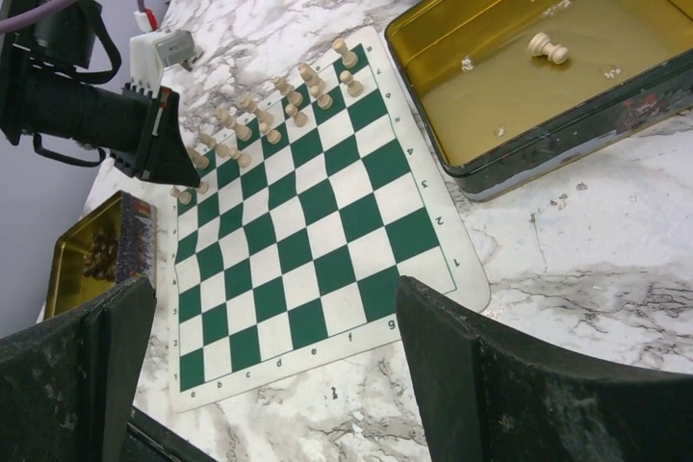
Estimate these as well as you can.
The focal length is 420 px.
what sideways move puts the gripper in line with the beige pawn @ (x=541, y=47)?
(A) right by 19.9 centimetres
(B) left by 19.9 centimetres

(A) right by 19.9 centimetres

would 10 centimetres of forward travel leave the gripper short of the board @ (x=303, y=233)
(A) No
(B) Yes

(B) Yes

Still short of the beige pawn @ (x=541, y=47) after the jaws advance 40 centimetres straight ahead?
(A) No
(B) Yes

(A) No

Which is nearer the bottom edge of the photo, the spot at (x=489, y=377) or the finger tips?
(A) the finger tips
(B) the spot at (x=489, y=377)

(B) the spot at (x=489, y=377)

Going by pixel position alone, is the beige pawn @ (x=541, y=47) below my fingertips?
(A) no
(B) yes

(A) no

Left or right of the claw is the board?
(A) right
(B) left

(A) right

